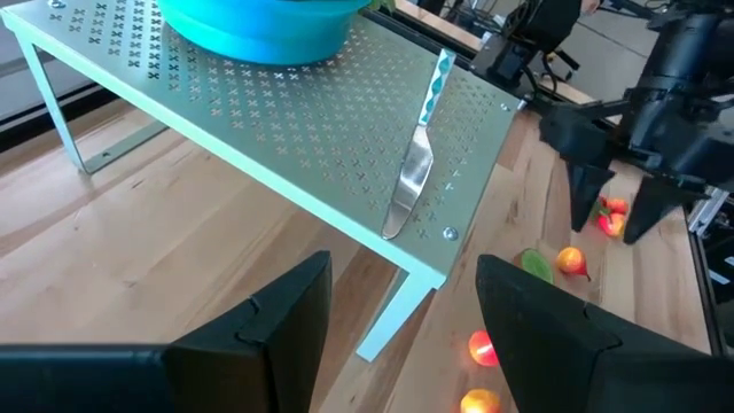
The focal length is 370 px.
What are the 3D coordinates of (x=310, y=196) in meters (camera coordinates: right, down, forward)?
(-0.032, -0.007, 0.205)

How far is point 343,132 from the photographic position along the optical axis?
0.808ft

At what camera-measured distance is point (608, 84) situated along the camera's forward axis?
3.00m

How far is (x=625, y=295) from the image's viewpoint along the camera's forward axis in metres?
0.44

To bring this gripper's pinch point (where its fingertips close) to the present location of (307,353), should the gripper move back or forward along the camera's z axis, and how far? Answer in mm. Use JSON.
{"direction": "back", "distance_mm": 28}

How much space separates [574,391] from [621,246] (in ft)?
1.74

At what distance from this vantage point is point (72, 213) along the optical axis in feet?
1.04

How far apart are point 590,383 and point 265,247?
0.32 m

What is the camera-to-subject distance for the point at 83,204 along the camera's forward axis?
0.33 meters

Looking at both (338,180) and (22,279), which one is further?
(22,279)

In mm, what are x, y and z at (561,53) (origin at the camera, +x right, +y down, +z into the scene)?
(1609, -1309, 3087)

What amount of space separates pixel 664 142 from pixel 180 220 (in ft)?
1.43

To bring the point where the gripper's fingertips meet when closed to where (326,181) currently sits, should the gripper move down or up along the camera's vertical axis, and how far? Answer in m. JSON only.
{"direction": "up", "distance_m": 0.035}

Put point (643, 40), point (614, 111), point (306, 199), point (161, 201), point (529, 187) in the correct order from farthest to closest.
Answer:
point (643, 40) > point (614, 111) > point (529, 187) > point (161, 201) > point (306, 199)

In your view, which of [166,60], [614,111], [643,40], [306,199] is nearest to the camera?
[306,199]

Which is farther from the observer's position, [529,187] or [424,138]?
[529,187]

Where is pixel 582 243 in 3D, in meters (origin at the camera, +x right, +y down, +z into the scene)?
(0.276, 0.044, 0.479)

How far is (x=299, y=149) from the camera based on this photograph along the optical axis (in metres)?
0.23

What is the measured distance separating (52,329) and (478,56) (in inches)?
28.00

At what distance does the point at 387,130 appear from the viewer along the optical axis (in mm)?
261

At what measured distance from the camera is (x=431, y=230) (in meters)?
0.21

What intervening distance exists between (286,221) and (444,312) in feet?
0.59

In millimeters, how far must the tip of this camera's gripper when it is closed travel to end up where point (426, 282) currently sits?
99

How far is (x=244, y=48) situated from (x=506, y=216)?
0.36 m

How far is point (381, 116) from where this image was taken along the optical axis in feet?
0.89

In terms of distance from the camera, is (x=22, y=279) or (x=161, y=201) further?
(x=161, y=201)

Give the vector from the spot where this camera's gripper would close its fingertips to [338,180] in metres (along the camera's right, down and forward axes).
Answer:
(-0.028, -0.036, 0.108)
